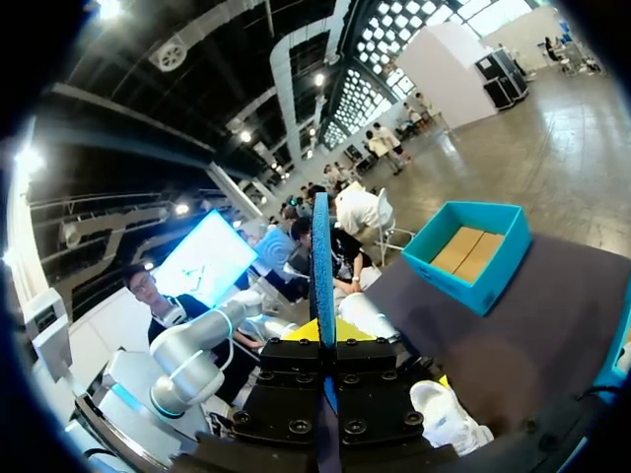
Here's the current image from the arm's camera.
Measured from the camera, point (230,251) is 179.6cm away.
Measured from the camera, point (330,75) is 521.0cm away.
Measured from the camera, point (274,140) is 690.4cm away.
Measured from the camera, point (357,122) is 669.4cm away.
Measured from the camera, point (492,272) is 39.3cm away.
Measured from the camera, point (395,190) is 454.7cm away.
